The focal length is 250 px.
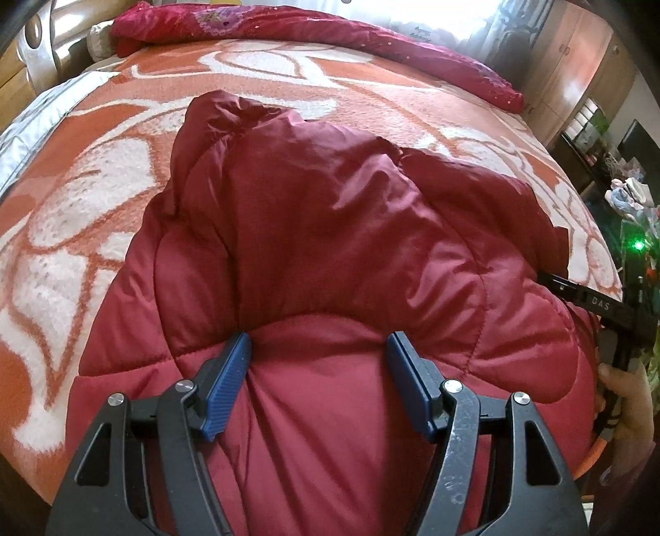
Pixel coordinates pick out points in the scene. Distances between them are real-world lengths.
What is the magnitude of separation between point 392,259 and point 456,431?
0.085m

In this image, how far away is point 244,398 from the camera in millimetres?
98

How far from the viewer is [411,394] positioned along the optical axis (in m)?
0.081

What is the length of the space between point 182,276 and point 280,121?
0.097m

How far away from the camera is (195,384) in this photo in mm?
71

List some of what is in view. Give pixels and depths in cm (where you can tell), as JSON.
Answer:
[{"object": "dark red quilted puffer jacket", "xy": [322, 230], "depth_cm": 11.8}, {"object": "crumpled crimson embroidered quilt", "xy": [288, 24]}, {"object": "wooden wardrobe", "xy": [578, 69]}, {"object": "orange-and-white patterned fleece blanket", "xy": [103, 198]}]

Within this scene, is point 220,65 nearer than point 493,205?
No

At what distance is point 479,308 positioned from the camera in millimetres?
120

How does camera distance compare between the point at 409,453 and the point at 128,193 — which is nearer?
the point at 409,453

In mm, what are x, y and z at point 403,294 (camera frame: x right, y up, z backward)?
(42, -12, -118)

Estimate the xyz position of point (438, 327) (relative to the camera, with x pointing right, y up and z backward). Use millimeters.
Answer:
(62, -29, -117)

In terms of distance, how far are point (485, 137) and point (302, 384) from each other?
2.171 ft

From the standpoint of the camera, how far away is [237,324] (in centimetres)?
11.4

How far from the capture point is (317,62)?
1.592 feet

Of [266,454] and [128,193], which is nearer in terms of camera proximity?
[266,454]

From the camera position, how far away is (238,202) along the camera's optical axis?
0.112 meters

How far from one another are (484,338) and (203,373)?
136 millimetres

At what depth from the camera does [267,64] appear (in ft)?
1.423
